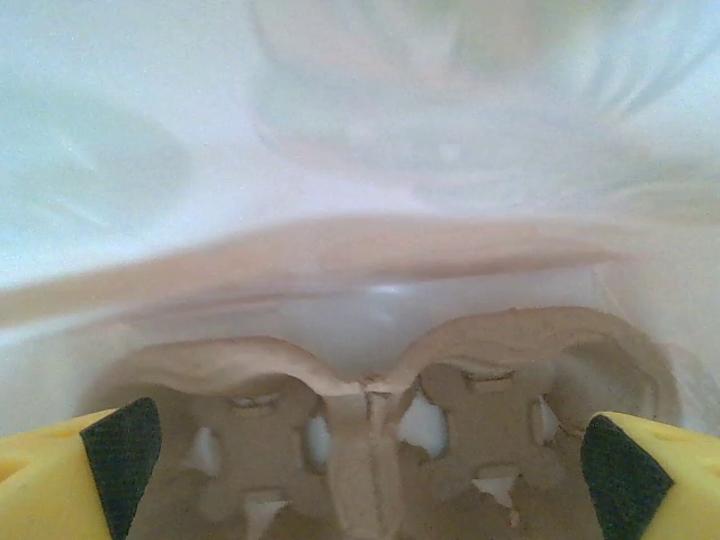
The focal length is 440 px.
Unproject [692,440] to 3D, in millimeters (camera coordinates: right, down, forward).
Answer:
(57, 30, 75)

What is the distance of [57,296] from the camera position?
0.20 m

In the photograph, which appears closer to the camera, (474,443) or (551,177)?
(474,443)

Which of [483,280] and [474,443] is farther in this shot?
[483,280]

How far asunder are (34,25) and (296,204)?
152 mm

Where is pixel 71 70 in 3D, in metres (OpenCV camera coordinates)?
(-0.138, -0.093, 0.206)

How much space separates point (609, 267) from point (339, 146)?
13.2cm

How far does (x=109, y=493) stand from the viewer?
0.08m

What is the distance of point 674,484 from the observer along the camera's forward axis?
0.07m

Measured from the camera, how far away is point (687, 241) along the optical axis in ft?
0.64

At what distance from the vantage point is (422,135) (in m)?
0.20

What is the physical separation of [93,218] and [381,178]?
0.441ft

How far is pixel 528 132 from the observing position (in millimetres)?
198

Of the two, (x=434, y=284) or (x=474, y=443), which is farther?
(x=434, y=284)

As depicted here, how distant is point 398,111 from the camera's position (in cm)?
20.0

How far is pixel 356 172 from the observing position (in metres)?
0.20

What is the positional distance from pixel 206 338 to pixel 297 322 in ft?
0.14
